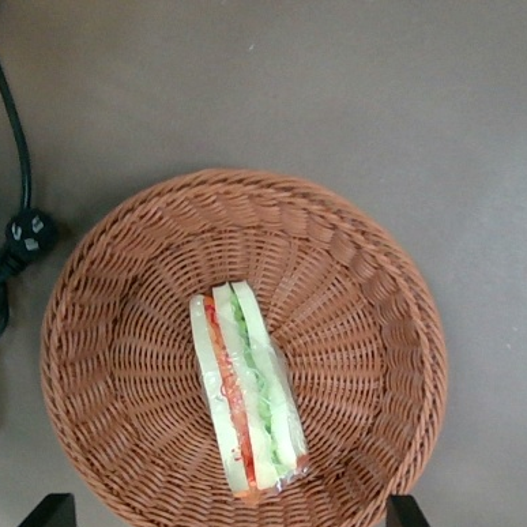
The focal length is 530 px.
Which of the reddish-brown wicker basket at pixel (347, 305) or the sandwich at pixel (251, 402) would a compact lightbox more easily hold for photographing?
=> the sandwich
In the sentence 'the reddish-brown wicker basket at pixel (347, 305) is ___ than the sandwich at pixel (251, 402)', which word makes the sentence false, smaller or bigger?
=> smaller
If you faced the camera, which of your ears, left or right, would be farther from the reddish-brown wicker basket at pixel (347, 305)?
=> right
